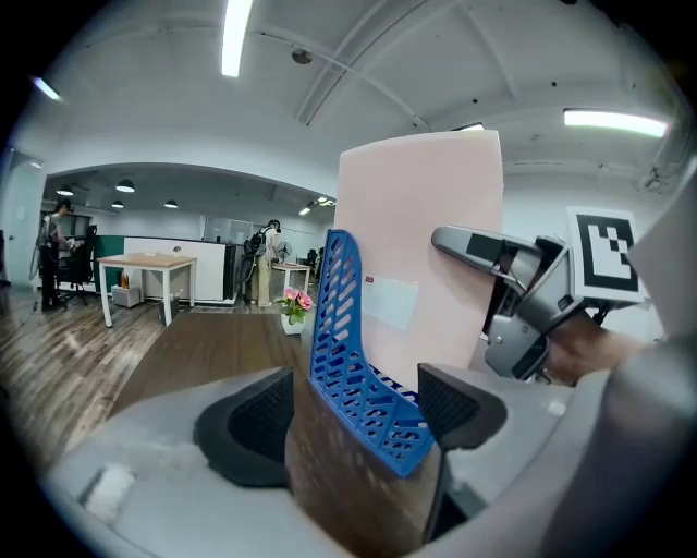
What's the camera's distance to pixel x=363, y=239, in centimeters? 23.7 cm
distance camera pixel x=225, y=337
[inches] 14.9 in
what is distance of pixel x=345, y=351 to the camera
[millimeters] 220 mm
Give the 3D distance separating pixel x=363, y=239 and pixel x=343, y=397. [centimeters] 24.1 cm
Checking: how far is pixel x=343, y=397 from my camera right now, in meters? 0.222 m
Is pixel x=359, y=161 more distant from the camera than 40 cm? no
